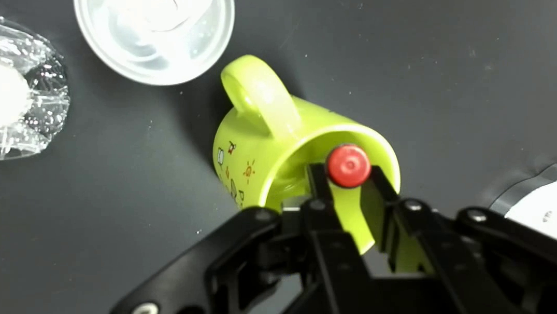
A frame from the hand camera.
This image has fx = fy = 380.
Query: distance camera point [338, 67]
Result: approx. 28.3 cm
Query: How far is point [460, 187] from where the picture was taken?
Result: approx. 38.6 cm
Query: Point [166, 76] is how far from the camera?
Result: approx. 13.5 cm
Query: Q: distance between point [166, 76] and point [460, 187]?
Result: approx. 34.2 cm
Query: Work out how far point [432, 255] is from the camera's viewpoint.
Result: approx. 9.6 cm
